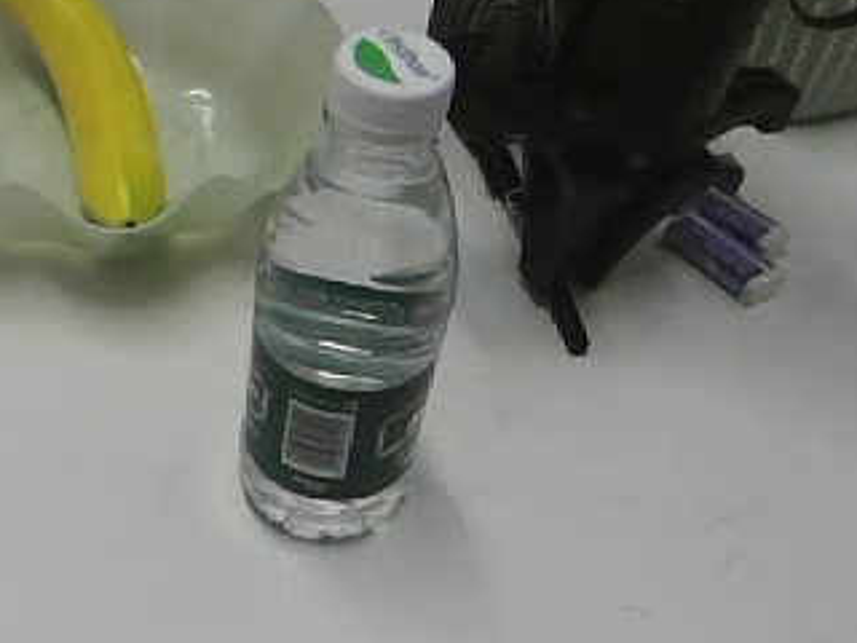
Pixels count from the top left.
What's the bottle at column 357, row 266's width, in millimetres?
57 mm

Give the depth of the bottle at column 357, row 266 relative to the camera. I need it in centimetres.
35.8 cm

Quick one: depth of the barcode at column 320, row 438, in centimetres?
39.9 cm

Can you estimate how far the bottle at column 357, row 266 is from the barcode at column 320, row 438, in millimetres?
64 mm

